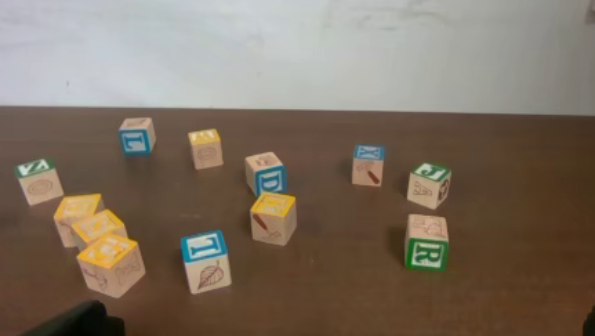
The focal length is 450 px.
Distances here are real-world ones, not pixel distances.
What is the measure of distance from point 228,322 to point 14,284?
170mm

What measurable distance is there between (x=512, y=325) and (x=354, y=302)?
0.11 metres

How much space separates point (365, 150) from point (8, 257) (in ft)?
1.06

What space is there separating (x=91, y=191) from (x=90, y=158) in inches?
2.85

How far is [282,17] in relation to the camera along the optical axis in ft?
1.87

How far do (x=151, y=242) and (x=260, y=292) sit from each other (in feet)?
0.37

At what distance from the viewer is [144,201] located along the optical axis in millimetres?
443

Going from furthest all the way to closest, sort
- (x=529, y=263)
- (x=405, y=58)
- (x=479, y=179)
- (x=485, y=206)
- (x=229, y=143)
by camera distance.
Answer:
1. (x=405, y=58)
2. (x=229, y=143)
3. (x=479, y=179)
4. (x=485, y=206)
5. (x=529, y=263)

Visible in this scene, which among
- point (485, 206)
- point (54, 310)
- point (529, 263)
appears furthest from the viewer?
point (485, 206)

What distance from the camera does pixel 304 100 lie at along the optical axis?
2.055 feet

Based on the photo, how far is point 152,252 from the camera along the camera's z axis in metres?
0.38

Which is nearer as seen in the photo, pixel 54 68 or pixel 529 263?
pixel 529 263

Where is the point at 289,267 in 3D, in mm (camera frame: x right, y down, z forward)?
(-6, 78, 355)

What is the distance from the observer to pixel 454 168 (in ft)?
1.59

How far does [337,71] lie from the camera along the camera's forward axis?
0.60m

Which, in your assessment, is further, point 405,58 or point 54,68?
point 54,68

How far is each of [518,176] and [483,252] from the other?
0.15 m

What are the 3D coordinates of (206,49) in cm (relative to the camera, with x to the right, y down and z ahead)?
(-11.8, -15.6, 59.6)

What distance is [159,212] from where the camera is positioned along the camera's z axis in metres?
0.43

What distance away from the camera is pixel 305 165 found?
1.629 feet

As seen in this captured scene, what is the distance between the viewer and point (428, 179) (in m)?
0.41

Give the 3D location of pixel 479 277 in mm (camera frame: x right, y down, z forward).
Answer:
(142, 85, 339)
